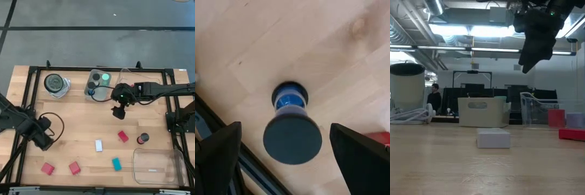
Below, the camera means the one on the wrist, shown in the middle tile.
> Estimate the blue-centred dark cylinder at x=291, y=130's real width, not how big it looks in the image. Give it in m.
about 0.035 m
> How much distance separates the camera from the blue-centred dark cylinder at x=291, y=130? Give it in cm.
about 12.9 cm
